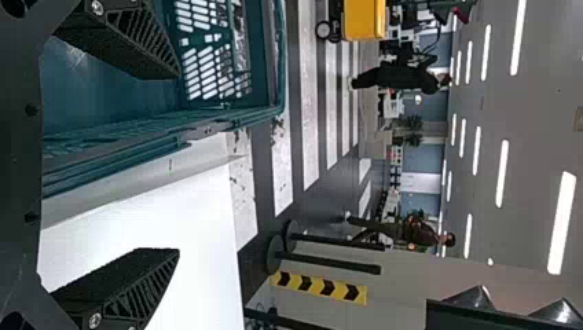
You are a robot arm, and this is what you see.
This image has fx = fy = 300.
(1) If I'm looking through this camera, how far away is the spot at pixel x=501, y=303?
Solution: Maybe 2.103m.
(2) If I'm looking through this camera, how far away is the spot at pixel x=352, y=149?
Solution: Maybe 5.733m.
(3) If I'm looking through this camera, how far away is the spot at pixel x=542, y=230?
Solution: Maybe 3.737m.
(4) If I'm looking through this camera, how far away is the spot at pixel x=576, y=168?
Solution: Maybe 3.071m.
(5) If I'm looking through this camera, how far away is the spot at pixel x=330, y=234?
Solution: Maybe 4.439m.
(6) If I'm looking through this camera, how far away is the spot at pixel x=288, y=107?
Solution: Maybe 2.696m.
